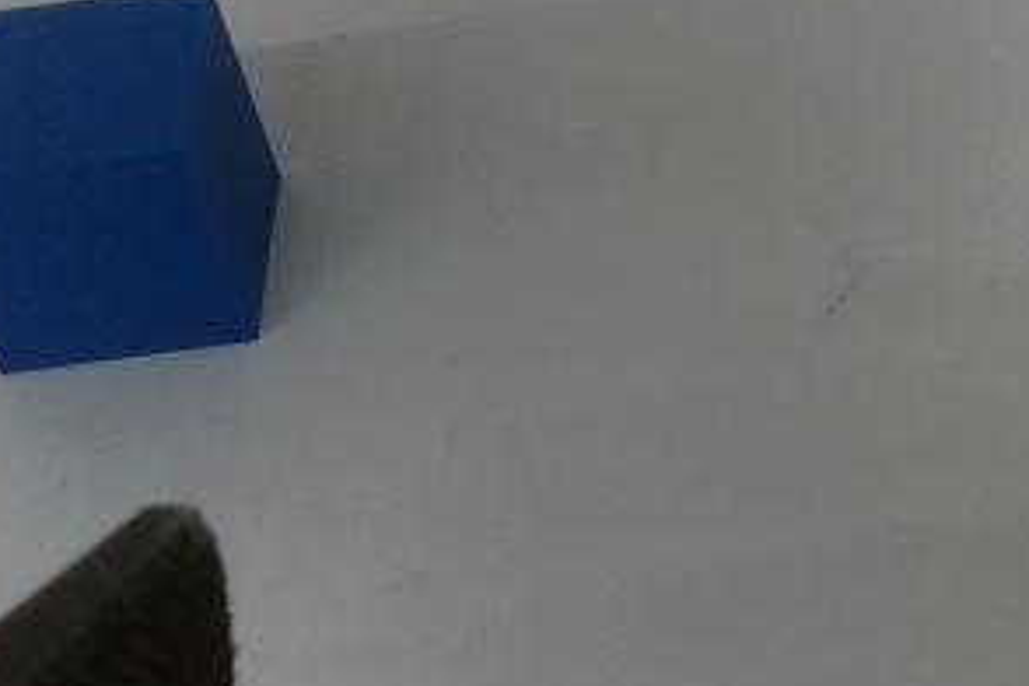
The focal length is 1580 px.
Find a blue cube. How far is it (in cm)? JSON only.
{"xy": [92, 180], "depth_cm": 27.7}
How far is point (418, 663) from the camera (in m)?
0.254
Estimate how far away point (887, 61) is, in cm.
35.7
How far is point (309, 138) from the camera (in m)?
0.355
